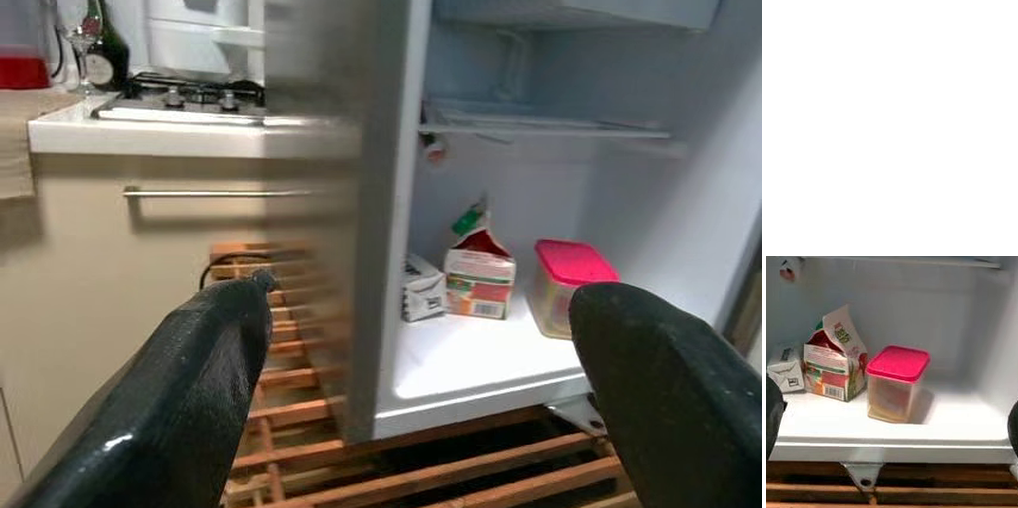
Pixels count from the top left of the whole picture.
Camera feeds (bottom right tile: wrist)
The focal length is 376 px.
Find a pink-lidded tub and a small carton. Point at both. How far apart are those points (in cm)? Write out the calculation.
Pink-lidded tub: at (896, 383), depth ≈ 43.7 cm
Small carton: at (834, 366), depth ≈ 47.9 cm
Offset in the image plane ≈ 7.8 cm
Depth offset = 47.9 - 43.7 = 4.2 cm
Total distance = √(offset in the image plane² + depth offset²) = √(7.8² + 4.2²) = 8.9 cm
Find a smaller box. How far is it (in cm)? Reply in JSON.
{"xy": [786, 368], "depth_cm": 48.9}
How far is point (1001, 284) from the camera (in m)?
0.45
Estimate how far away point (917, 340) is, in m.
0.56
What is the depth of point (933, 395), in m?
0.53
